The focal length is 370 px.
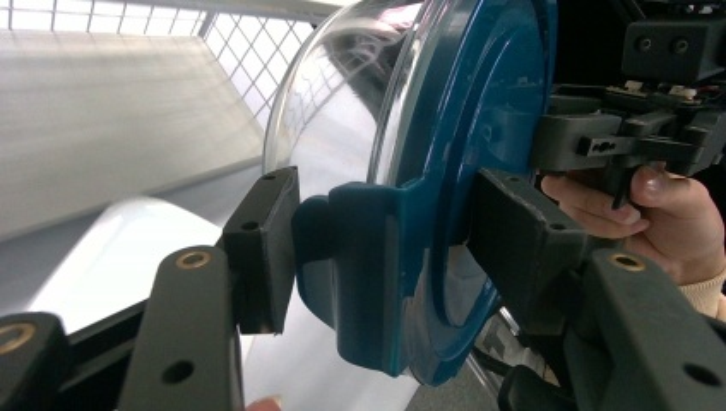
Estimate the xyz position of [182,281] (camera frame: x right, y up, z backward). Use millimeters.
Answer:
(-33, -14, -68)

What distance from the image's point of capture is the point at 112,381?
64 millimetres

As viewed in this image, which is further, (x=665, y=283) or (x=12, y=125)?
(x=12, y=125)

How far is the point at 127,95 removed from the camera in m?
0.31

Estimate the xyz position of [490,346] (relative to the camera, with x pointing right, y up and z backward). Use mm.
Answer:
(518, -574, -1508)

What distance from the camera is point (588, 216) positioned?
23.6cm

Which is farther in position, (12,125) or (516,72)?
(12,125)

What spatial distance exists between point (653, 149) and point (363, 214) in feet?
0.53

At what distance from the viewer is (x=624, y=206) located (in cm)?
21.3

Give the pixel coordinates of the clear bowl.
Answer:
(333,112)

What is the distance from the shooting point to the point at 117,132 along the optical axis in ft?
0.96

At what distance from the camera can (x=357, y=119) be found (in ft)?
0.36

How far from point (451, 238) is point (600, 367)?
0.05m

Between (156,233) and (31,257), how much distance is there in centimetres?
8.4

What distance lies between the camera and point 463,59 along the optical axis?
0.09 metres

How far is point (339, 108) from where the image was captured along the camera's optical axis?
11.8cm

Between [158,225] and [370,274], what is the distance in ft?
0.63

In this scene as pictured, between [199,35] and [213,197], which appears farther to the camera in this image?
[199,35]
